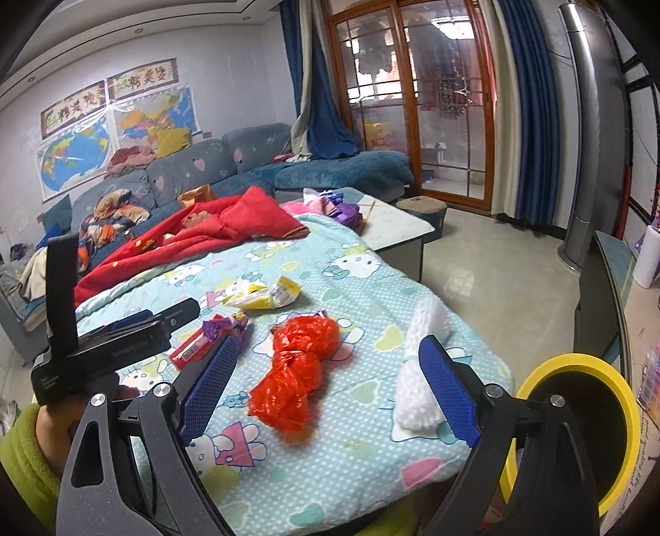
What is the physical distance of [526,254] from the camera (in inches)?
51.39

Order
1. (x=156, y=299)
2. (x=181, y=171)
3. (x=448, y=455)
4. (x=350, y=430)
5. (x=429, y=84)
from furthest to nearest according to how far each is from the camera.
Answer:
(x=181, y=171) > (x=429, y=84) > (x=156, y=299) > (x=350, y=430) > (x=448, y=455)

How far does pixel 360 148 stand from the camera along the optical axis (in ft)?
8.46

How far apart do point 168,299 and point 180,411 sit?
45.0 cm

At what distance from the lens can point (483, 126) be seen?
1621mm

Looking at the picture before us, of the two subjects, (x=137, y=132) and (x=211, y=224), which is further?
(x=137, y=132)

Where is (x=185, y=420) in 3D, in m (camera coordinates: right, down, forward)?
(-0.047, 0.049, 0.062)

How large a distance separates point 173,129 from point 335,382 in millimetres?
3126

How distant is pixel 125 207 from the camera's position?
1.59 meters

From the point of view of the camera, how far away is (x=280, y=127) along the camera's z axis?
113.06 inches

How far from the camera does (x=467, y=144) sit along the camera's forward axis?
1825 millimetres

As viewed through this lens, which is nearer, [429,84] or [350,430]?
[350,430]

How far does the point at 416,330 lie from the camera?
0.24 metres

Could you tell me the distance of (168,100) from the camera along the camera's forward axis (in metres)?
1.98

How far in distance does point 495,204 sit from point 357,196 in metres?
1.27

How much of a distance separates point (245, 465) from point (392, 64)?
2878 mm

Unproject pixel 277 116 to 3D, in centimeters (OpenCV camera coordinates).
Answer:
(-71.6, -215.9, 301.2)

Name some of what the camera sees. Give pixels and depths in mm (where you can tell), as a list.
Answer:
- red bag [295,371]: 227 mm
- white foam net [417,371]
- green sleeve [24,453]
- yellow-rimmed bin [605,426]
- blue sofa [247,164]: 2625 mm
